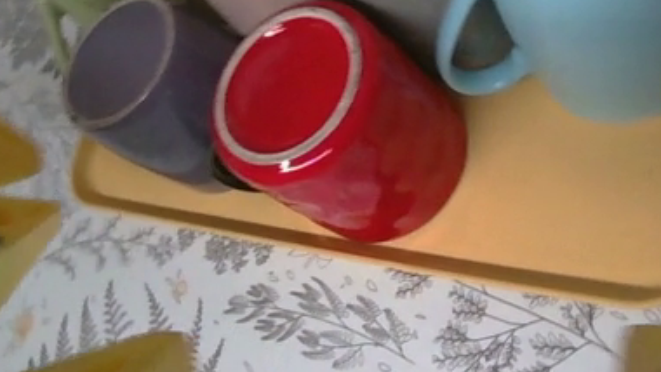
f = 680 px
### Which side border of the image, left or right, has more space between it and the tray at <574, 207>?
left

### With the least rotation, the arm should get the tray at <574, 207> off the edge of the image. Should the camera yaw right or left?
left

